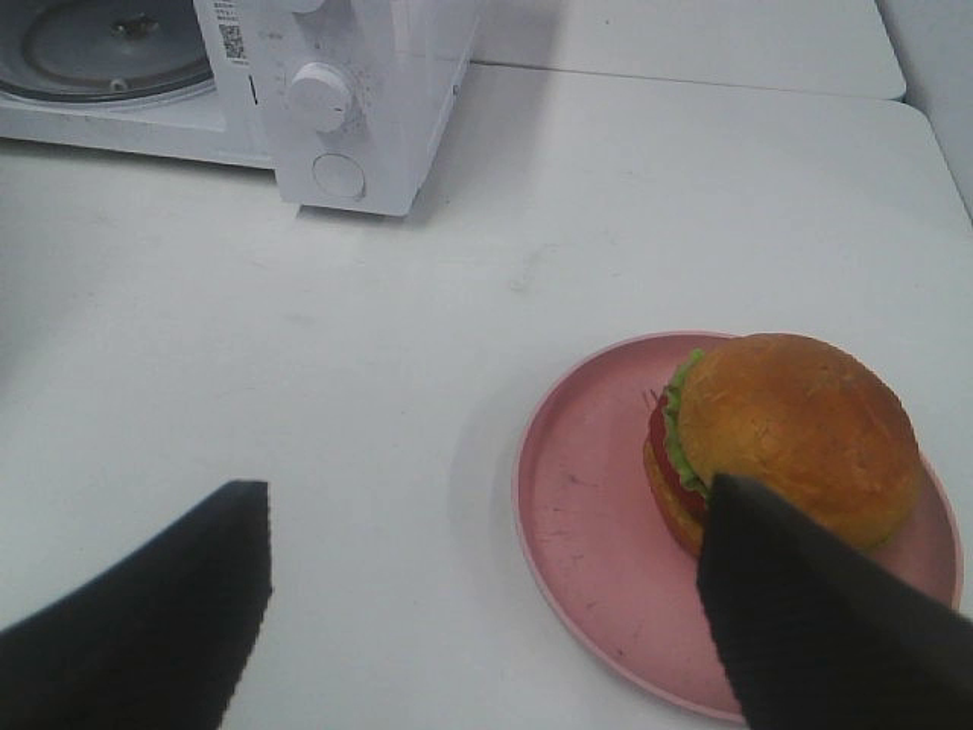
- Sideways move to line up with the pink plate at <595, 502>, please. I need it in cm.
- Close to 6.2 centimetres to the right.
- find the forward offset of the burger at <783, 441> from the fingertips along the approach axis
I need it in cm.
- About 17.4 centimetres.
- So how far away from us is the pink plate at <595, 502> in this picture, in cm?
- Looks like 39.6 centimetres.
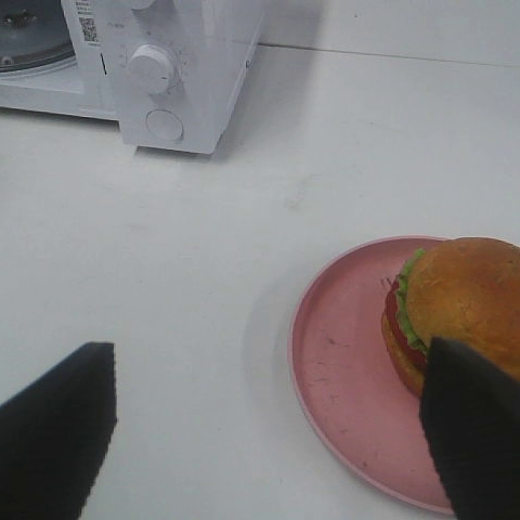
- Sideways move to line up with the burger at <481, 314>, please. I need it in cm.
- Close to 12.6 centimetres to the right.
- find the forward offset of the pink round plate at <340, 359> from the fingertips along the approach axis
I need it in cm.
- About 23.6 centimetres.
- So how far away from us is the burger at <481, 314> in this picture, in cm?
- Looks like 31.4 centimetres.
